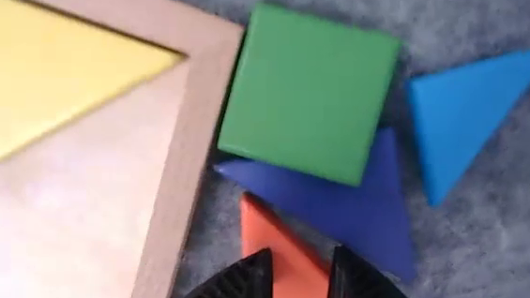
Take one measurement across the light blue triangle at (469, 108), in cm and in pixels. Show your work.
Real size ≈ 2.2 cm
Endpoints: (426, 75), (496, 129)
Size in the image = sqrt((496 - 426)^2 + (129 - 75)^2) = 88 px
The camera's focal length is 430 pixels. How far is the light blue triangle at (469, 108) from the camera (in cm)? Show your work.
Distance = focal length * real size / size in the image = 430 * 2.2 / 88 = 10.8 cm
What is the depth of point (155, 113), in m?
0.111
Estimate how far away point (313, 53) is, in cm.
9.6
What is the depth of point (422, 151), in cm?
10.9
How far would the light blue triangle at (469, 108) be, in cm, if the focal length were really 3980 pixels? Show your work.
Distance = focal length * real size / size in the image = 3980 * 2.2 / 88 = 99.5 cm
